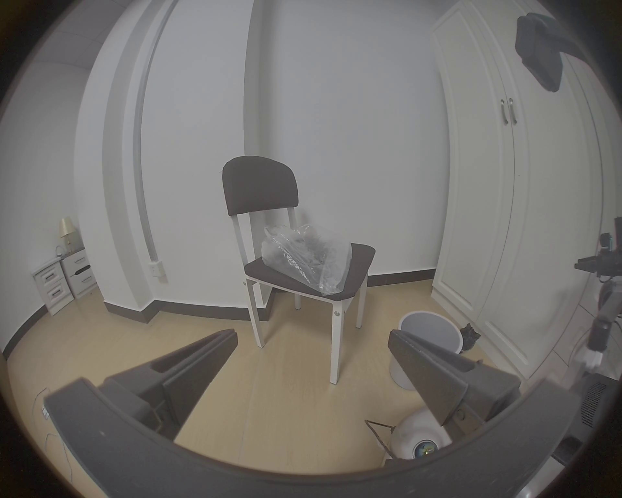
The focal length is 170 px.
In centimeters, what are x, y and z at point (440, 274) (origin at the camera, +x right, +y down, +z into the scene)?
(80.5, 15.6, 87.2)

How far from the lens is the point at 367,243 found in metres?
1.050

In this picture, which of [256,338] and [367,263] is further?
[256,338]

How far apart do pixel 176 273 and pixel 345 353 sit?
0.975 m

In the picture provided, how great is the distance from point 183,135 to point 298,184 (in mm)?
640

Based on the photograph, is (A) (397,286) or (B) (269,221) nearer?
(B) (269,221)

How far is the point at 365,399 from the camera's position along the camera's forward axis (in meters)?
0.451

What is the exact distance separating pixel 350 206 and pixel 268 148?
0.582 metres

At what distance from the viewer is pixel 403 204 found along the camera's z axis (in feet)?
3.183

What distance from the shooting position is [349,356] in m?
0.644

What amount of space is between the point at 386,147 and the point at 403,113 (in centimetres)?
27.1

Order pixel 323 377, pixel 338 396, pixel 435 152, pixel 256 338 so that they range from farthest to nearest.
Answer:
pixel 435 152 → pixel 256 338 → pixel 323 377 → pixel 338 396

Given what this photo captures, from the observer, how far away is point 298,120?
797mm

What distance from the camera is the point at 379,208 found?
38.47 inches

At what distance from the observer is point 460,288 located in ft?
2.282

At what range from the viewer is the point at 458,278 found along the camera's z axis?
71.2 centimetres

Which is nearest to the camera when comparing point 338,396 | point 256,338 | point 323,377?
point 338,396

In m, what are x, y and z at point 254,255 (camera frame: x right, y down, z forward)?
(-0.258, 0.029, 0.749)

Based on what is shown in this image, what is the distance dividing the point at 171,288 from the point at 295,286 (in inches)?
35.36

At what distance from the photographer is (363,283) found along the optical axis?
713mm

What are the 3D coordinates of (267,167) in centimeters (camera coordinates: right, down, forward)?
(-16.4, -31.6, 59.5)

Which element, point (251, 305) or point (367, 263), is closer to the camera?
point (367, 263)

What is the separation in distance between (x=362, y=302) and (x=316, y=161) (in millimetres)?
782
